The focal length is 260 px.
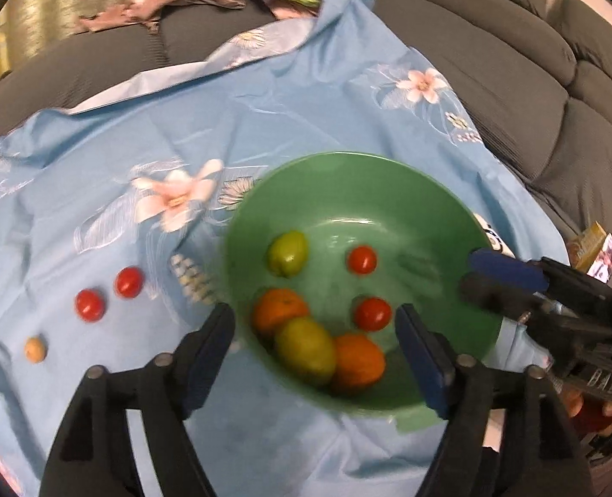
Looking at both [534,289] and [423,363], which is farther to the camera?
[534,289]

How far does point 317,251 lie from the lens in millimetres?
239

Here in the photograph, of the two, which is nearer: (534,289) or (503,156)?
(534,289)

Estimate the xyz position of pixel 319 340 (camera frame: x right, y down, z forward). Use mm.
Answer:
(7, 54, 149)

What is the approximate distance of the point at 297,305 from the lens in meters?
0.18

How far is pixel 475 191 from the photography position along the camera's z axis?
351mm

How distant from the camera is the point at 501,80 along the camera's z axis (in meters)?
0.42

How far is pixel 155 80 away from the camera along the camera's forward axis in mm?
346

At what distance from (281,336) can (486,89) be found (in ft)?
2.26

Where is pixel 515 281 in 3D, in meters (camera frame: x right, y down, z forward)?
(0.127, 0.022, 0.121)

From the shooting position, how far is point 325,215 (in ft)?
0.81

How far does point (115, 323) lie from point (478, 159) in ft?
1.91

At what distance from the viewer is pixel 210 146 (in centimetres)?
30.3

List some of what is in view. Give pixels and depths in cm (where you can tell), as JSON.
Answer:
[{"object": "green bowl", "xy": [403, 182], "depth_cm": 22.4}, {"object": "small orange fruit", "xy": [34, 349]}, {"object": "blue flowered cloth", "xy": [275, 101], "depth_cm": 39.9}, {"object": "grey sofa", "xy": [510, 67], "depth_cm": 40.1}]

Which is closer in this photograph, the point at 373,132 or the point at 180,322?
the point at 180,322

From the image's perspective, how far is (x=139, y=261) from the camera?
0.21 meters

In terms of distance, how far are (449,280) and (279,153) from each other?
0.825ft

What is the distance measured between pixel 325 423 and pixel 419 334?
0.10 m
